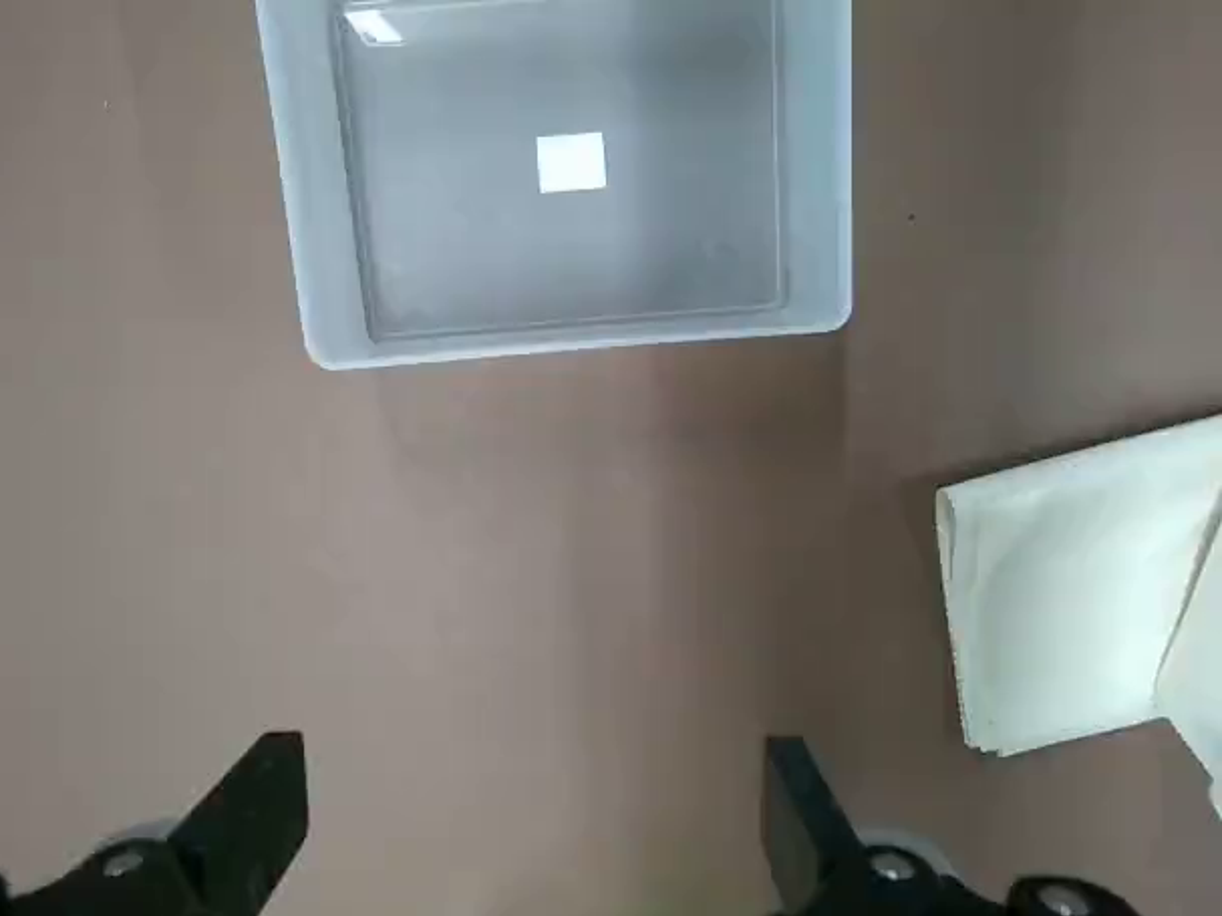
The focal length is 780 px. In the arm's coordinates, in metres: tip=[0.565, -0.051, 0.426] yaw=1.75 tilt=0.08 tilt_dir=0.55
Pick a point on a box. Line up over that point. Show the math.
Box: at (319, 242)
Spot straight below the gripper: (562, 446)
Gap right in the picture ≈ -0.149 m
Gap up in the picture ≈ 0.140 m
Picture right, in the arm's axes = (cos(yaw), sin(yaw)) = (cos(1.75), sin(1.75)) = (-0.178, 0.984)
Picture up, in the arm's axes = (-sin(yaw), cos(yaw)) = (-0.984, -0.178)
Move = gap right × picture right + gap up × picture up = -0.149 × (-0.178, 0.984) + 0.140 × (-0.984, -0.178) = (-0.111, -0.172) m
Target = tip + move = (0.565, -0.051) + (-0.111, -0.172) = (0.454, -0.223) m
Distance to move = √((-0.111)² + (-0.172)²) = 0.205 m
Lined up before moving (within 0.02 m)? 0.205 ≥ 0.02, so no
